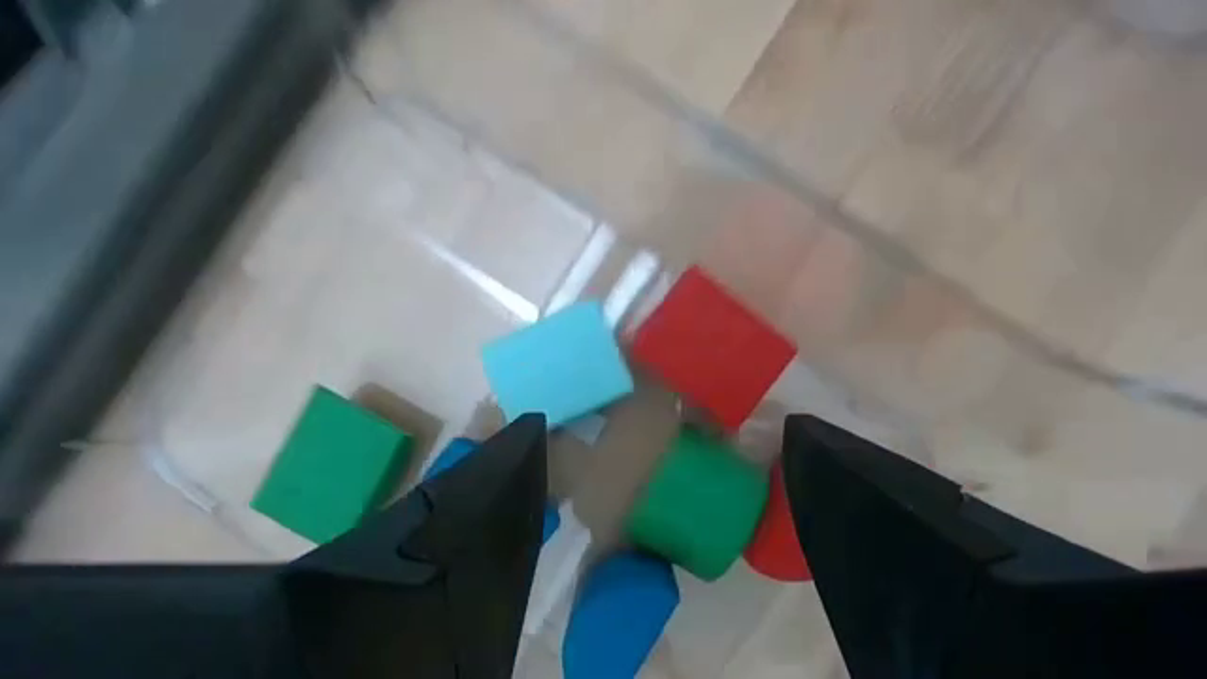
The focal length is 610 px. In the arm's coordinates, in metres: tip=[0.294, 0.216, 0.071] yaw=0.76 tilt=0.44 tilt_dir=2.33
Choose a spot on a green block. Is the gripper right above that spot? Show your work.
Green block: pixel (346, 453)
Where the gripper would land: (641, 431)
Offset right in the image ≈ -0.084 m
Offset up in the image ≈ -0.006 m
Image right, in the arm's axes = (cos(yaw), sin(yaw)) = (cos(0.76), sin(0.76)) = (0.725, 0.689)
Image up, in the arm's axes = (-sin(yaw), cos(yaw)) = (-0.689, 0.725)
Move = offset right × image right + offset up × image up = -0.084 × (0.725, 0.689) + (-0.006) × (-0.689, 0.725) = (-0.057, -0.062) m
Target = tip + move = (0.294, 0.216) + (-0.057, -0.062) = (0.237, 0.154) m
Distance to move = √((-0.057)² + (-0.062)²) = 0.084 m
Lined up (within 0.02 m)? 0.084 ≥ 0.02, so no
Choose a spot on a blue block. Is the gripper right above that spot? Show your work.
Blue block: pixel (555, 366)
Where the gripper would land: (641, 431)
Offset right in the image ≈ -0.025 m
Offset up in the image ≈ 0.018 m
Image right, in the arm's axes = (cos(yaw), sin(yaw)) = (cos(0.76), sin(0.76)) = (0.725, 0.689)
Image up, in the arm's axes = (-sin(yaw), cos(yaw)) = (-0.689, 0.725)
Move = offset right × image right + offset up × image up = -0.025 × (0.725, 0.689) + 0.018 × (-0.689, 0.725) = (-0.031, -0.004) m
Target = tip + move = (0.294, 0.216) + (-0.031, -0.004) = (0.263, 0.212) m
Distance to move = √((-0.031)² + (-0.004)²) = 0.031 m
Lined up (within 0.02 m)? 0.031 ≥ 0.02, so no
